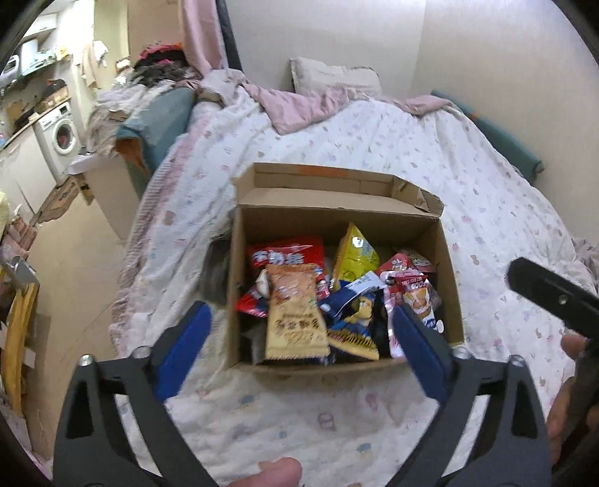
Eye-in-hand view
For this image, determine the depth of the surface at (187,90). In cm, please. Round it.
58 cm
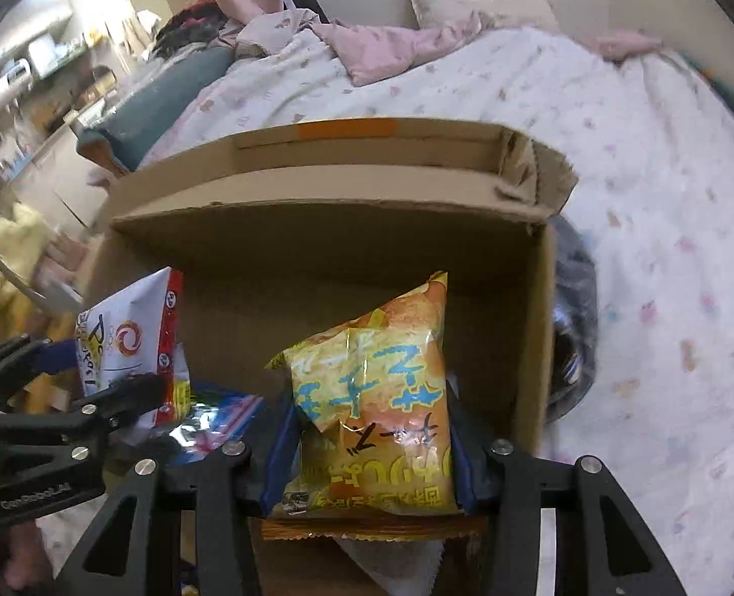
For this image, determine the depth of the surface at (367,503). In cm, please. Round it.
8 cm
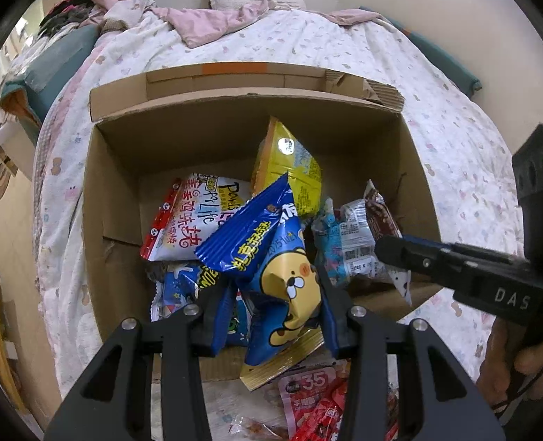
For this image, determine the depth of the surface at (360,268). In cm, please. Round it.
18 cm
